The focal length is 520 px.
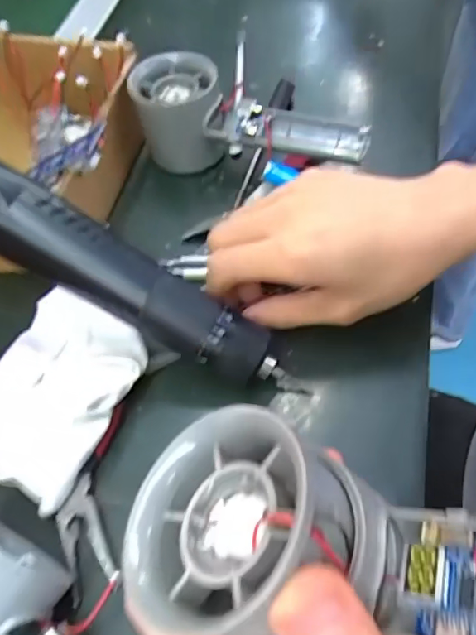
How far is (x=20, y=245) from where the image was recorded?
0.257m

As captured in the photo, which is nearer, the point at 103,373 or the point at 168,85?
the point at 103,373

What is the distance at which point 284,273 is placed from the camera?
252 mm

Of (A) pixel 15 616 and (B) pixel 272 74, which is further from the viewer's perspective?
(B) pixel 272 74

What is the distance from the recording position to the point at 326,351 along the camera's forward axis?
288 mm

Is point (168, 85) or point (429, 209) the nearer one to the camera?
point (429, 209)

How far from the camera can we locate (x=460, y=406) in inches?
18.77

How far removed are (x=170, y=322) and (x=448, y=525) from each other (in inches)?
6.54

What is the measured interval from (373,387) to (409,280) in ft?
0.212

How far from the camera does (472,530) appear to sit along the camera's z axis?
0.125 metres

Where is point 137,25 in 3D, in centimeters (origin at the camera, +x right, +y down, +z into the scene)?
(-9.3, -27.5, 52.7)

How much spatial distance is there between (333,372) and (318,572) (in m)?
0.187

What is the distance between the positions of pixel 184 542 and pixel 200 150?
291mm

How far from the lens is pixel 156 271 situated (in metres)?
0.257

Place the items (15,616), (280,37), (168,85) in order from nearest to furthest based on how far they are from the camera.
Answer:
(15,616), (168,85), (280,37)

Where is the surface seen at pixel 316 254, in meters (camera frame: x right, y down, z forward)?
(0.037, -0.029, 0.244)

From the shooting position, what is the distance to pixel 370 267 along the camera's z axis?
25.2cm

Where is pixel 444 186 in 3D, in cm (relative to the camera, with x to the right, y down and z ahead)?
(10.5, -6.5, 25.8)

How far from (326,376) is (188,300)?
9.0cm

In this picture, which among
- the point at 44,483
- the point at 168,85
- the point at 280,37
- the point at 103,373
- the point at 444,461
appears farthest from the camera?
the point at 280,37

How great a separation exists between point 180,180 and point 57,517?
0.240 m

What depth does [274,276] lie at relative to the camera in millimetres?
256

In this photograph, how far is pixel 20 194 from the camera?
10.18 inches
